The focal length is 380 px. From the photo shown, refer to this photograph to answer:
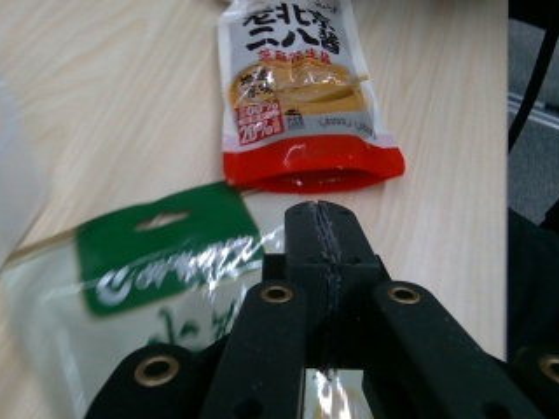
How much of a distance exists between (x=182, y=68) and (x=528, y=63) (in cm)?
135.9

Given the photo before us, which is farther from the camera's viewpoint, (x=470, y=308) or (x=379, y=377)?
(x=470, y=308)

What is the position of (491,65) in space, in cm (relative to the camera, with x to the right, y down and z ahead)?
(14.3, -9.7, 25.2)

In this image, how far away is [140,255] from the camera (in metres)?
0.156

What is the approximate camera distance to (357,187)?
0.625 feet

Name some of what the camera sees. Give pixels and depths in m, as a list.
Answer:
- green-labelled bag (161, 262): 0.155 m

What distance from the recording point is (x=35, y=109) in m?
0.197

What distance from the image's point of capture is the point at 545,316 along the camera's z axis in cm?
22.7

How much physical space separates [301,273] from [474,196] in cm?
15.8

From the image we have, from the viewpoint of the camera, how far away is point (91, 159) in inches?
7.33

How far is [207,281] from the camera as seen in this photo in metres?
0.156

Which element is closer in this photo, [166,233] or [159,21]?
[166,233]

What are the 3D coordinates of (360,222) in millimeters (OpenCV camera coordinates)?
(39, 6, 184)

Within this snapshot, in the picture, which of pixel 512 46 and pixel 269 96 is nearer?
pixel 269 96

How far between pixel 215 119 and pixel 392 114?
0.102m

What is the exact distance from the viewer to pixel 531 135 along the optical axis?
3.522ft

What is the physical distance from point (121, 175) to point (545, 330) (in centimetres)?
25.5

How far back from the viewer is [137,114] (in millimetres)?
203
